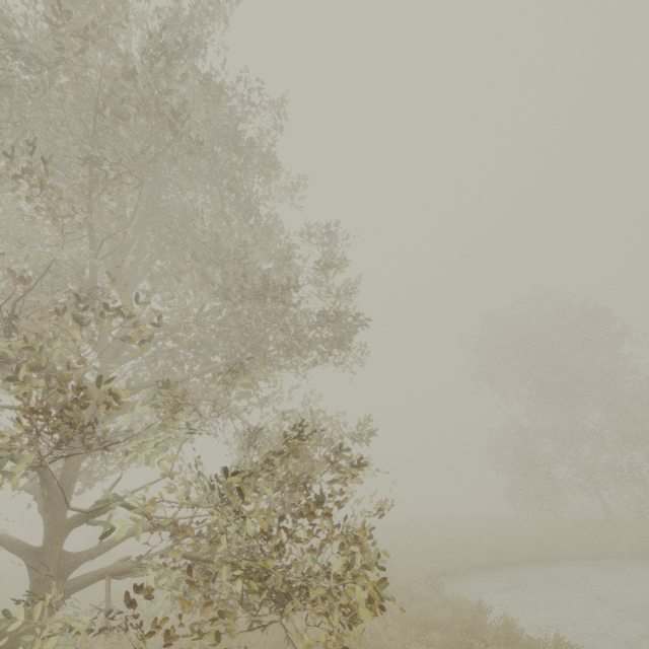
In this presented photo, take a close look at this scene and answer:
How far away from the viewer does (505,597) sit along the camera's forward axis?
38.7ft

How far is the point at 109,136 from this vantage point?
6.55 meters

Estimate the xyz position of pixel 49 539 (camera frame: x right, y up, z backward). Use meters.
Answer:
(-4.44, -3.48, -5.24)

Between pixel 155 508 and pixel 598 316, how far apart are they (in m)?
27.8

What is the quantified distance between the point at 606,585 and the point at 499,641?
27.3ft

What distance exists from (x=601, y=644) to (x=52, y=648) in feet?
39.8

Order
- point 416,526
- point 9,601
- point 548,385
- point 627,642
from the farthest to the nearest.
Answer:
point 416,526, point 548,385, point 9,601, point 627,642

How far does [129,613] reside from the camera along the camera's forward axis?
447 inches

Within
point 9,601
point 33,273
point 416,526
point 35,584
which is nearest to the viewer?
point 35,584

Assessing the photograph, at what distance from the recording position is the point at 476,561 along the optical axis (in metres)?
16.1

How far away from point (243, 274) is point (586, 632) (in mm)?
13267

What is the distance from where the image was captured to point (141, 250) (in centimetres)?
805

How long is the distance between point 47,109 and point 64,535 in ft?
23.8

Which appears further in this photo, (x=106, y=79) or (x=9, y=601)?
(x=9, y=601)

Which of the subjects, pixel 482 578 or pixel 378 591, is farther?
pixel 482 578

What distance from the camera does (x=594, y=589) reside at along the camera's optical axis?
39.5 feet

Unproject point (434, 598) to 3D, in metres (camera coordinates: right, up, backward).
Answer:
(3.66, -9.13, -10.80)

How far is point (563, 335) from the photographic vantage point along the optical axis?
24141mm

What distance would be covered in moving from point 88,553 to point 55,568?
1.44 ft

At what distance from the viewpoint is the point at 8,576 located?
61.5 ft

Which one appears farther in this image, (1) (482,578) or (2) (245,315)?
(1) (482,578)

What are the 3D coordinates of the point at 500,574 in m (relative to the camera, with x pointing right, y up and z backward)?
(7.84, -11.15, -14.47)

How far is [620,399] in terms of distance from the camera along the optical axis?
22344 millimetres
